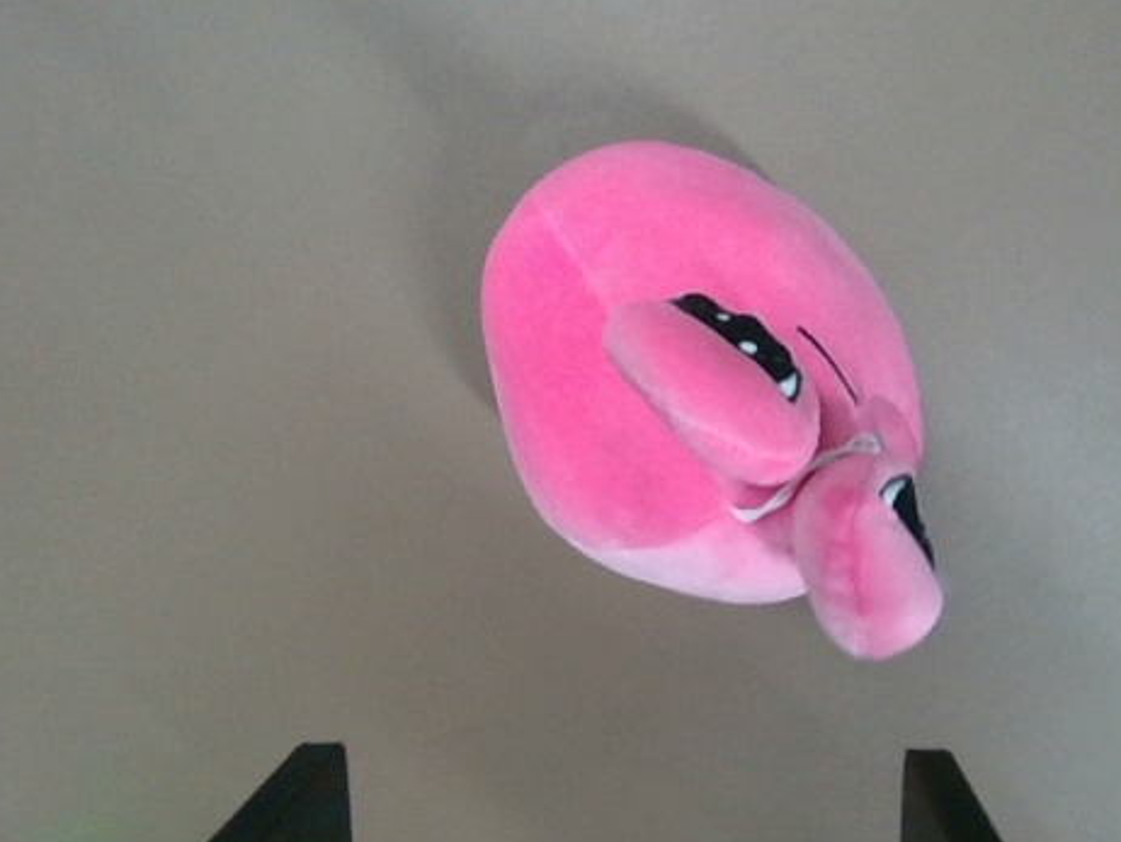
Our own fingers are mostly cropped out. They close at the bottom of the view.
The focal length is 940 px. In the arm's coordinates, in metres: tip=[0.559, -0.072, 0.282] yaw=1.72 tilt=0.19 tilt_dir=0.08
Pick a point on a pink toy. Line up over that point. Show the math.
Pink toy: pixel (649, 459)
Where the gripper would land: (672, 417)
Error right in the image: about -0.003 m
Error up in the image: about 0.019 m, ignoring height (the point only appears below the landing spot because of the viewpoint)
Image right, in the arm's axes = (cos(yaw), sin(yaw)) = (cos(1.72), sin(1.72)) = (-0.149, 0.989)
Image up, in the arm's axes = (-sin(yaw), cos(yaw)) = (-0.989, -0.149)
Move = error right * image right + error up * image up = -0.003 * (-0.149, 0.989) + 0.019 * (-0.989, -0.149) = (-0.018, -0.006) m
Target = tip + move = (0.559, -0.072) + (-0.018, -0.006) = (0.541, -0.078) m
Length of the move = sqrt((-0.018)^2 + (-0.006)^2) = 0.019 m
Already lined up (within 0.02 m)? 0.019 < 0.02, so yes
